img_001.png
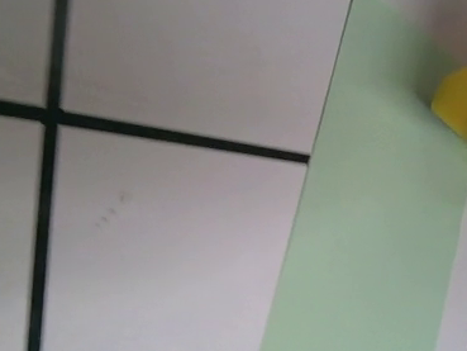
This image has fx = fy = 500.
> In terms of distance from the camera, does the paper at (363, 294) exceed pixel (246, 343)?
Yes
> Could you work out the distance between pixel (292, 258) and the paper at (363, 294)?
1.6 inches
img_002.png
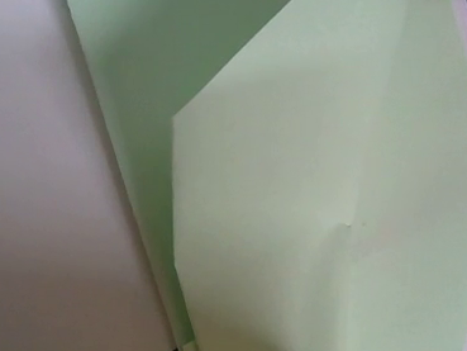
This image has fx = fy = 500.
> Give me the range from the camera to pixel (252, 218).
3.5 inches
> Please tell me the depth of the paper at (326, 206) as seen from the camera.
3.9 inches
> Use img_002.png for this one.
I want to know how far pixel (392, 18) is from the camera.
4.6 inches
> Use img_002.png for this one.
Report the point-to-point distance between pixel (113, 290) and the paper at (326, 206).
1.7 inches
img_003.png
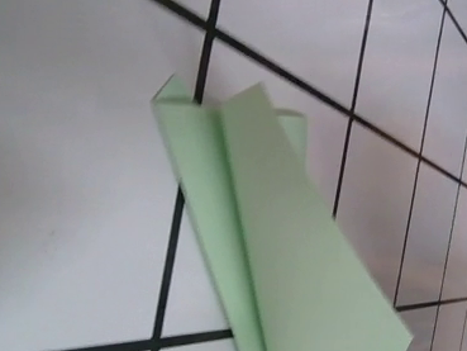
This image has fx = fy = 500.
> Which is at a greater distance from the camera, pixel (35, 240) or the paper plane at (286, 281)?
The paper plane at (286, 281)
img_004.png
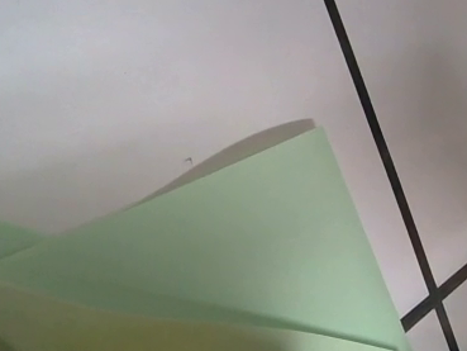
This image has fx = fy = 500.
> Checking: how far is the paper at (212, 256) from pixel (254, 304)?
0.5 inches
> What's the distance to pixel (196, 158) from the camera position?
4.0 inches
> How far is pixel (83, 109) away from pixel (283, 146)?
1.7 inches
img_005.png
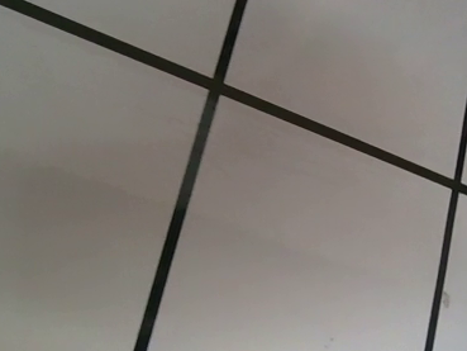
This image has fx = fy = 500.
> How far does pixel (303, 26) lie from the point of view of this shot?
7.0 inches
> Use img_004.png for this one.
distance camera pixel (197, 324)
3.6 inches
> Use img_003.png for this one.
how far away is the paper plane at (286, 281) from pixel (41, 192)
3.5 inches
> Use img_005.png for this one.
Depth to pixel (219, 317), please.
5.9 inches
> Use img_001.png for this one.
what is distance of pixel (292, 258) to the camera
6.8 inches
